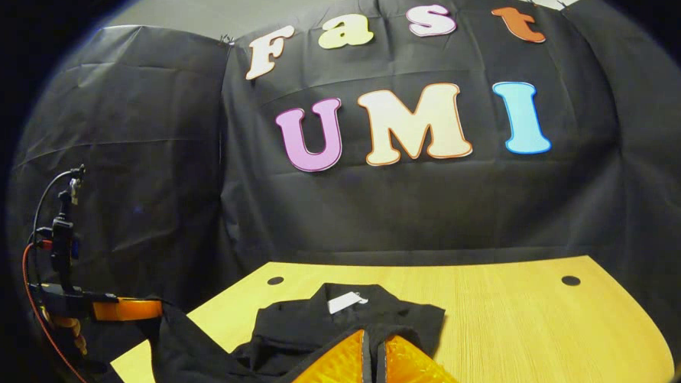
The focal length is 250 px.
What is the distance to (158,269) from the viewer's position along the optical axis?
745mm

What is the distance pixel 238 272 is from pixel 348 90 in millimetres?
1056

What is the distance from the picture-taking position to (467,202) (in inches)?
30.30

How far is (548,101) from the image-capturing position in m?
0.609

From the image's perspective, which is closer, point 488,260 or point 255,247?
point 488,260

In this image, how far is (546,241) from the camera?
666 mm

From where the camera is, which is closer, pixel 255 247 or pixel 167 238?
pixel 167 238

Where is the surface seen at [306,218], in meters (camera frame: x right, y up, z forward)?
(-0.139, -0.118, 1.011)

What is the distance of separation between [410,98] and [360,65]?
10.15 inches

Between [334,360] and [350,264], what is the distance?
2.983 feet

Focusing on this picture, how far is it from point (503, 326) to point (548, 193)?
0.615m

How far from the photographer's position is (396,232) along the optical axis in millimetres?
880

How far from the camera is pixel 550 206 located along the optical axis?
2.133 feet

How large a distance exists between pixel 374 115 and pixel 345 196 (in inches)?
13.88

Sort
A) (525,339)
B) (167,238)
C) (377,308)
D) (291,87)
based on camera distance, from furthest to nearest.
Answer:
(291,87) → (167,238) → (377,308) → (525,339)

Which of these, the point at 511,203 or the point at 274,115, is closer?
the point at 511,203

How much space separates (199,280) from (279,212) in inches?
19.72

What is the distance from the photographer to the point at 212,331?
16.35 inches

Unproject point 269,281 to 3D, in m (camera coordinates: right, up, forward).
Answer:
(-0.217, -0.291, 0.682)

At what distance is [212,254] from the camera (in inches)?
39.99

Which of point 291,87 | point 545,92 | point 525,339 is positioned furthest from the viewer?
point 291,87

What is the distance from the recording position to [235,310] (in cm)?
51.1

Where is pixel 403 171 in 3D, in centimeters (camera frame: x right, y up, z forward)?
(21.4, 8.3, 84.4)
